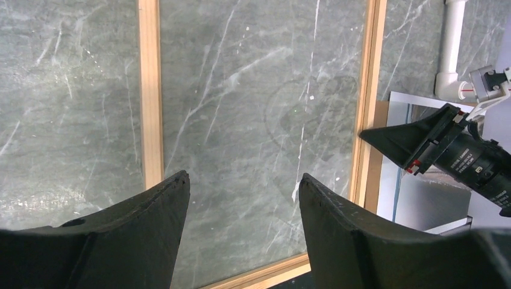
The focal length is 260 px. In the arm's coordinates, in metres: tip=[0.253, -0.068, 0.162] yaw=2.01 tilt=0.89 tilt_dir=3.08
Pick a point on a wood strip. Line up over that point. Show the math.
Wood strip: pixel (151, 123)
Going straight down, the gripper lands at: (176, 144)
Gap right in the picture: about -0.026 m
Gap up in the picture: about 0.023 m
Picture right, in the arm's axes = (cos(yaw), sin(yaw)) = (cos(2.01), sin(2.01)) = (-0.425, 0.905)
Picture up, in the arm's axes = (-sin(yaw), cos(yaw)) = (-0.905, -0.425)
Move = gap right * picture right + gap up * picture up = -0.026 * (-0.425, 0.905) + 0.023 * (-0.905, -0.425) = (-0.010, -0.033) m
Goal = tip + move = (0.253, -0.068) + (-0.010, -0.033) = (0.243, -0.101) m
Length of the move = sqrt((-0.010)^2 + (-0.033)^2) = 0.034 m
Lined up to begin with (within 0.02 m)? 0.034 >= 0.02, so no
